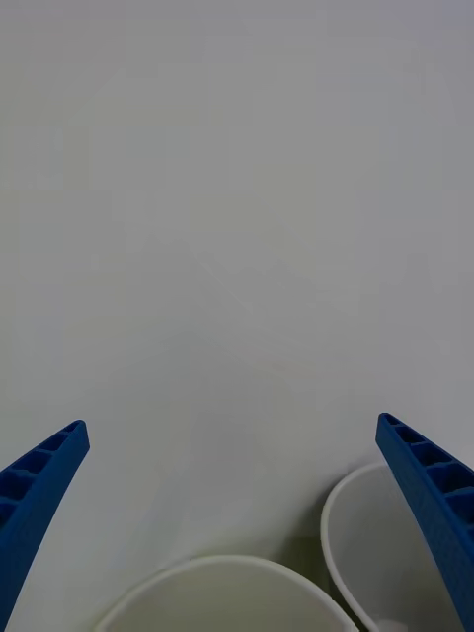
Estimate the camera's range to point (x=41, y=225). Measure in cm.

Close to 23.2 centimetres.

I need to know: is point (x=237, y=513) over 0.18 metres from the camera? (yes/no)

yes

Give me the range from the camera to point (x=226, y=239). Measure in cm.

29.6 centimetres.

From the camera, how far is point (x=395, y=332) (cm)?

Depth: 40.6 centimetres.

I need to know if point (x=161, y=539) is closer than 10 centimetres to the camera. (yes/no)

no

